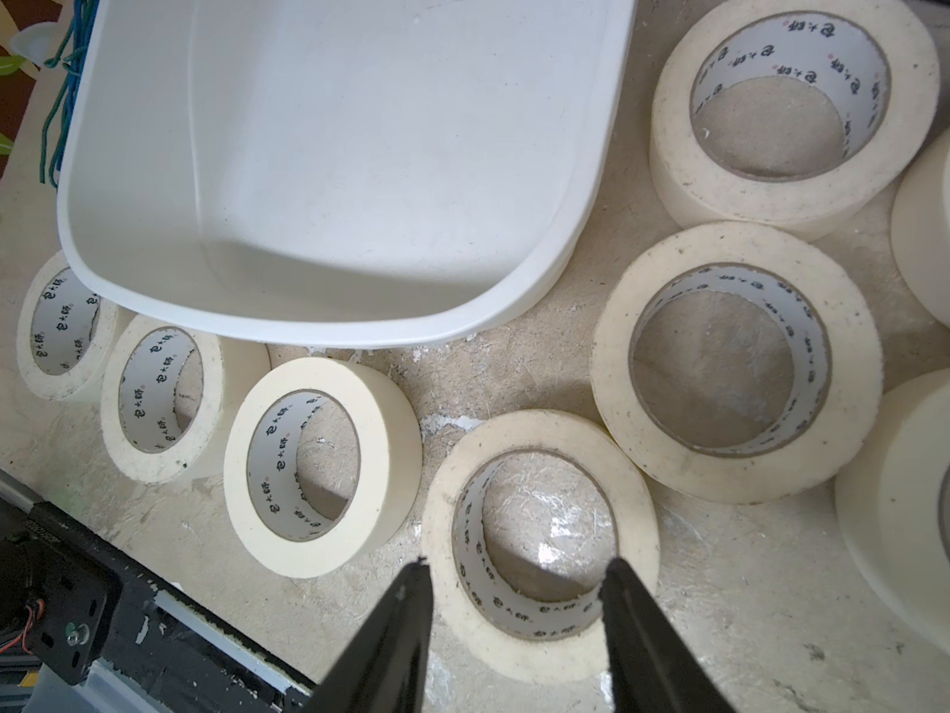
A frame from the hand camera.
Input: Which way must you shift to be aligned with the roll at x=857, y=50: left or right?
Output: right
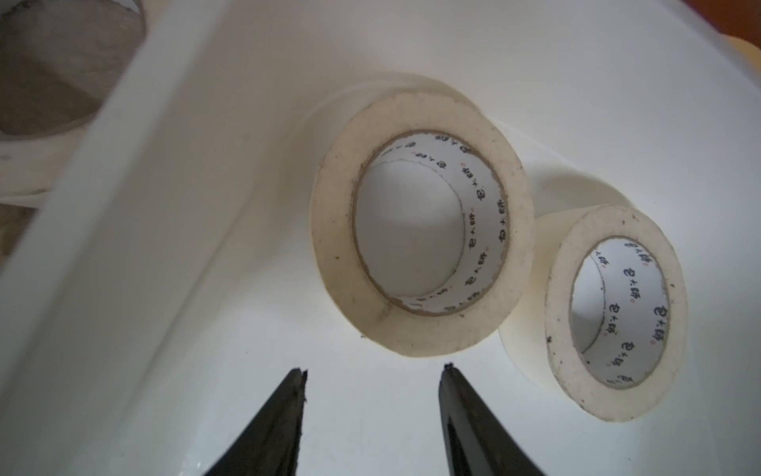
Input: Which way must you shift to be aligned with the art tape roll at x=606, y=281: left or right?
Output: right
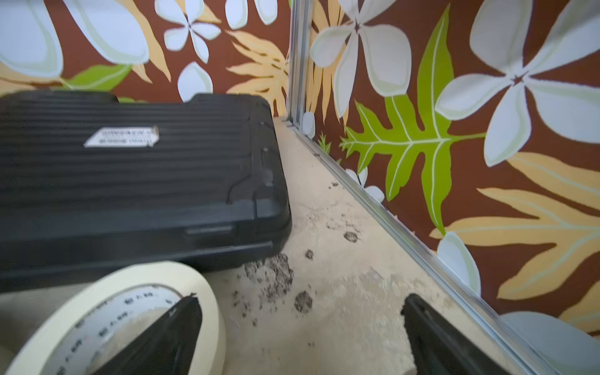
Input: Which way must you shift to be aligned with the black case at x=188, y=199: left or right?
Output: left
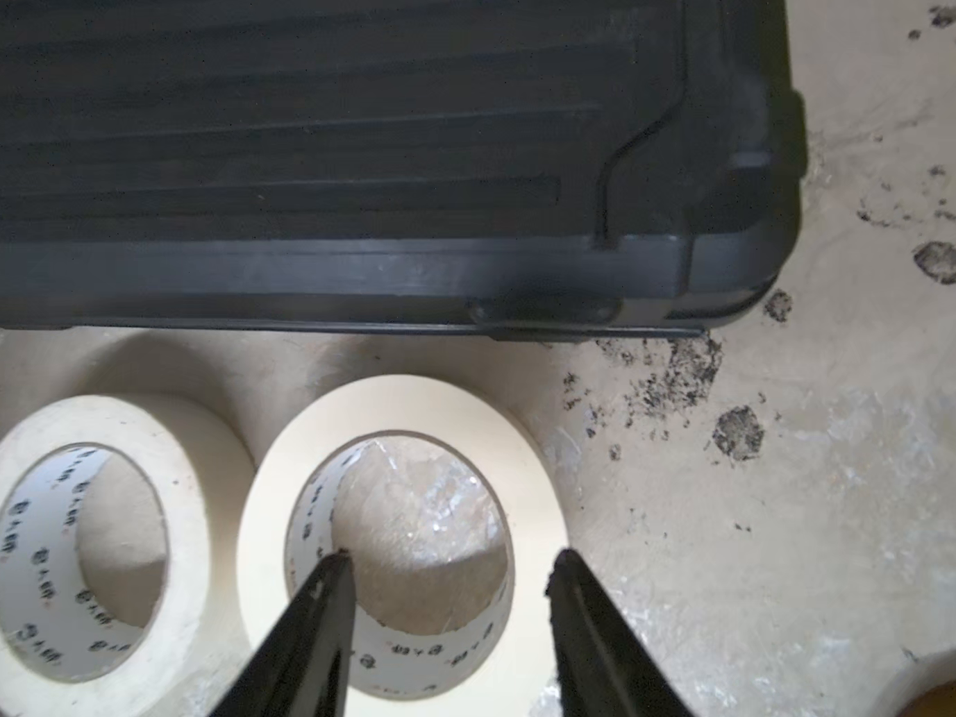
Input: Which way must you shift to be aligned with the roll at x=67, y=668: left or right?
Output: left
